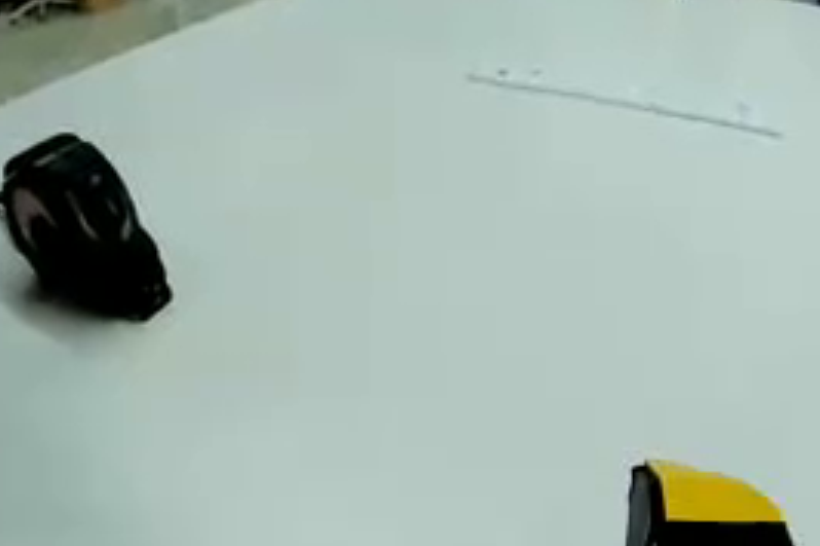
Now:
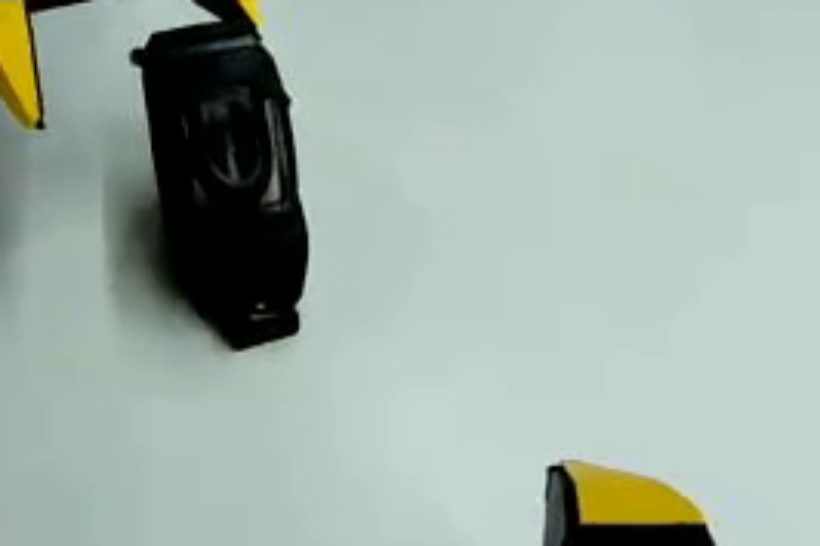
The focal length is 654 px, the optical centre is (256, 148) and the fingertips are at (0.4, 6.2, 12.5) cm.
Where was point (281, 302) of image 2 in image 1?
[158, 281]
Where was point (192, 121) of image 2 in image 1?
[54, 209]
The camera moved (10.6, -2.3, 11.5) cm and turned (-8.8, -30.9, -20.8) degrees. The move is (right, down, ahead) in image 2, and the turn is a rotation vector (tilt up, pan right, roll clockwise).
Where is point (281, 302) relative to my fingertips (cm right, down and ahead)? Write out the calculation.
Same point in image 1: (158, 281)
Lens distortion: small
Without the rotation = (158, 281) rotated by (8.8, 30.9, 20.8) degrees = (491, 205)
Parallax in x = 491 − 281 = 210 px
Pixels from centre = 491 − 256 = 235 px
Depth = (focal length × move right − pixels from centre × move ahead) / parallax = (654 × 10.6 − 235 × 11.5) / 210 = (6932.4 − 2702.5) / 210 = 4229.9 / 210 = 20.1 cm
Right of the camera = (x − centre x) × depth / focal length = (281 − 256) × 20.1 / 654 = 0.8 cm
Down from the camera = (y − centre y) × depth / focal length = (302 − 148) × 20.1 / 654 = 4.7 cm
Offset = (right, down, depth) − fingertips = (0.8, 4.7, 20.1) − (0.4, 6.2, 12.5) = (0.4, -1.5, 7.6) cm
Would the fingertips close on that exact spot? no
